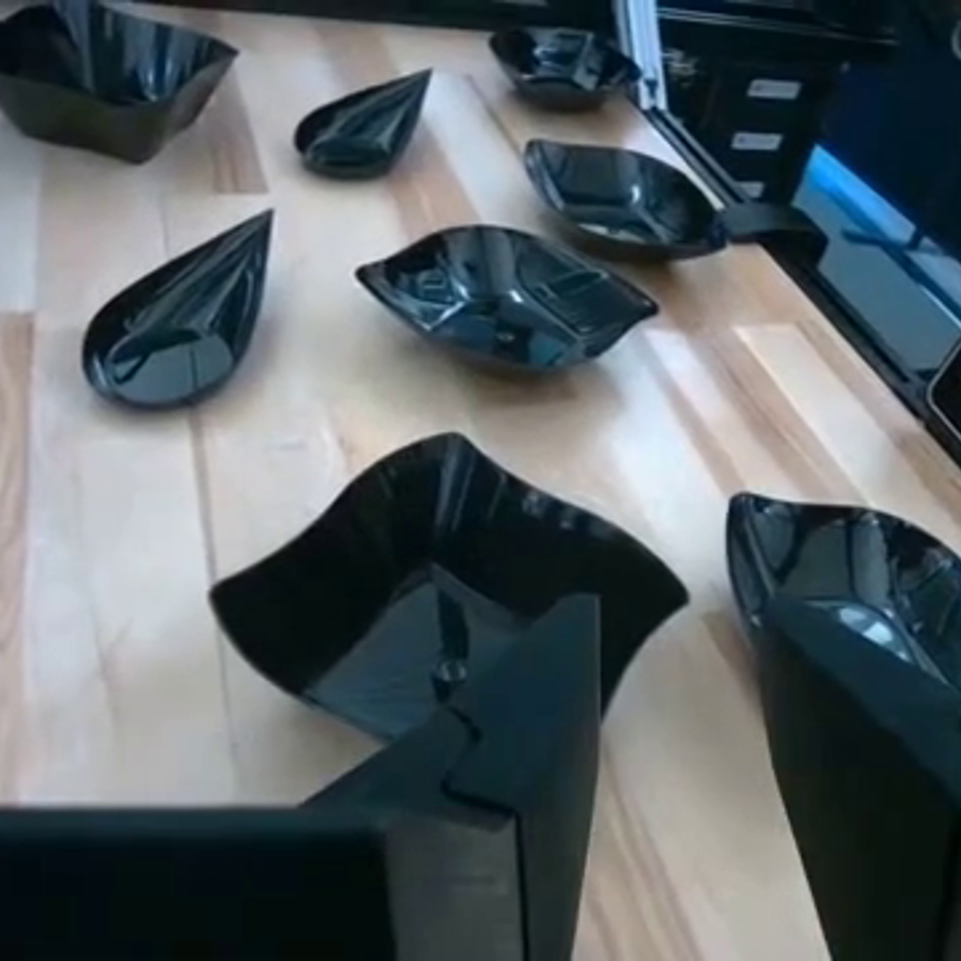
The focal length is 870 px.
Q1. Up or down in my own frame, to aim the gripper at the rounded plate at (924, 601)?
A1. Down.

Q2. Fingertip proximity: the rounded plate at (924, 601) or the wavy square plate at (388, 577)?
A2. The wavy square plate.

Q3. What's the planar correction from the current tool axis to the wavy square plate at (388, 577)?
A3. 2.7 inches left / 1.8 inches down.

